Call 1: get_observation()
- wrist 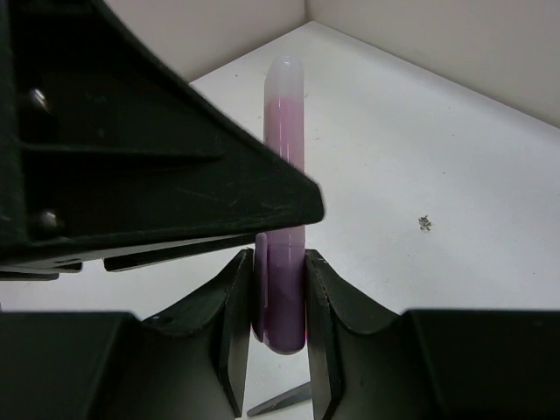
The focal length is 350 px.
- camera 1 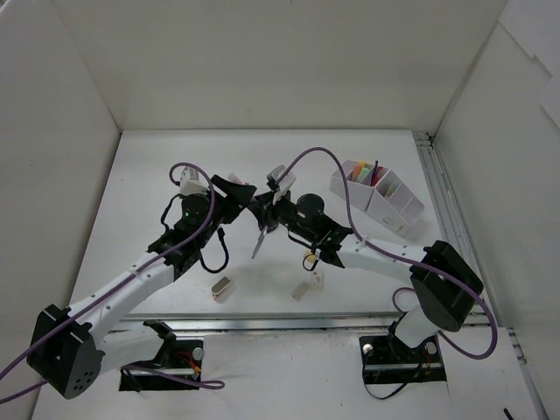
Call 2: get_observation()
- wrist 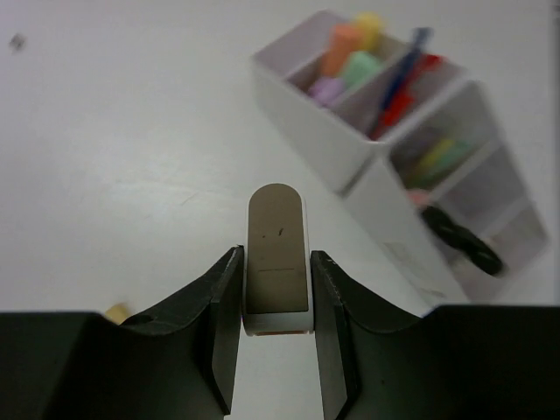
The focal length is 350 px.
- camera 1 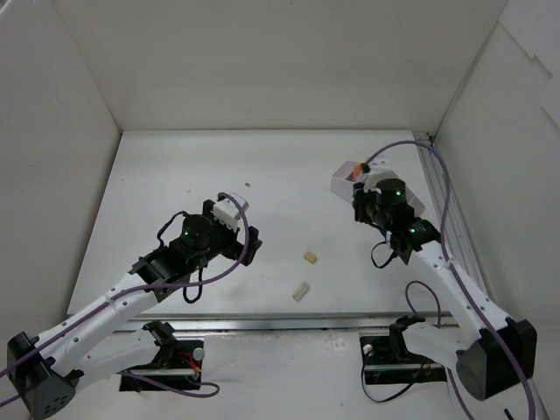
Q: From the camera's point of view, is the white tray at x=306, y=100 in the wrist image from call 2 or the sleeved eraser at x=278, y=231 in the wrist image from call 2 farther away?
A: the white tray
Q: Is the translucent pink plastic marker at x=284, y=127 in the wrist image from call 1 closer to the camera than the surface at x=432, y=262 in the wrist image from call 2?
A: yep
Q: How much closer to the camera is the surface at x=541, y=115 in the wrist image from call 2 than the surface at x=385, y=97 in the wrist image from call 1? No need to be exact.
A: 7 in
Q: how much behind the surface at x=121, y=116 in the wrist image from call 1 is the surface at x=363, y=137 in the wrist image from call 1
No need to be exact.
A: 16 in
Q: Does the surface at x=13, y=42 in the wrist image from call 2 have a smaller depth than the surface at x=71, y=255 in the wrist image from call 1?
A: nope
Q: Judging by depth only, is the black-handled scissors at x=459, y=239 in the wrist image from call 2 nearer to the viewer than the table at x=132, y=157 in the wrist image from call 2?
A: yep
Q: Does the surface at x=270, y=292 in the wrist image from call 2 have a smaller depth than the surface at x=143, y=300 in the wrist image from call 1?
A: yep
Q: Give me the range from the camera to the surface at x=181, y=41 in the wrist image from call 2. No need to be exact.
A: 15 in
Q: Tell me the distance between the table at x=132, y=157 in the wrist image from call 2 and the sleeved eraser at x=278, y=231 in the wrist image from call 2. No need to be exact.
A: 11 in
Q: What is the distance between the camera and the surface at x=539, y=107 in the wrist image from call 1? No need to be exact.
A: 19 in
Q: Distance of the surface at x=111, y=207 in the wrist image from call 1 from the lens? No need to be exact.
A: 3 in
